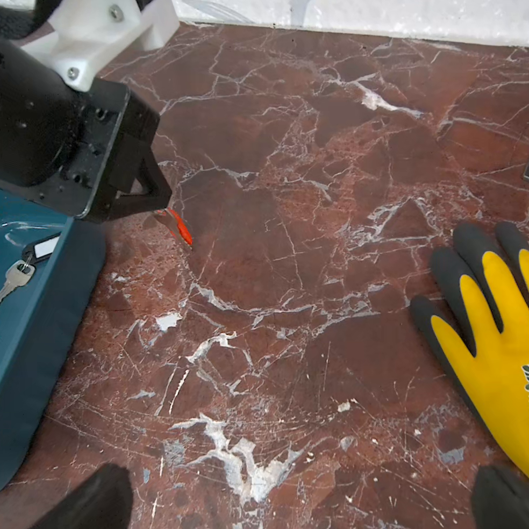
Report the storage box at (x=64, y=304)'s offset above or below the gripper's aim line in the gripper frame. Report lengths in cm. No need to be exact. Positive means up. -6
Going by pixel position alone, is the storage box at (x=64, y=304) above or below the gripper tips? Above.
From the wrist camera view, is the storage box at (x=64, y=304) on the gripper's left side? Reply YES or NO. YES.
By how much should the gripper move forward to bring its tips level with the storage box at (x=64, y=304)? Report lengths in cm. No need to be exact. 18
